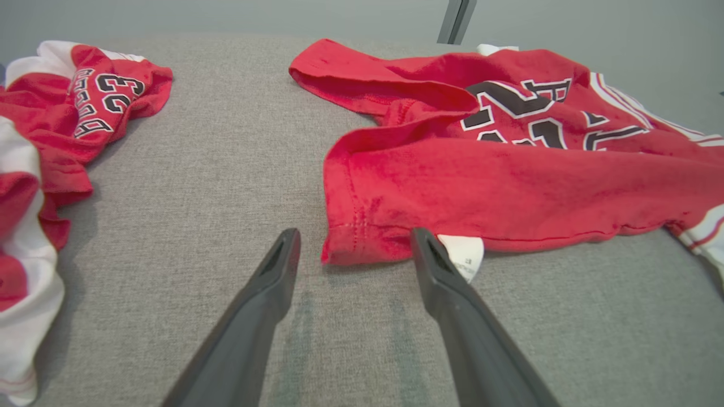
> Point to any jersey.
509,170
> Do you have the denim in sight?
no
> State how much farther from the camera the spot at pixel 123,68 is than the spot at pixel 550,323. Answer in centimeters. Round it. Write numbers in words.
six centimetres
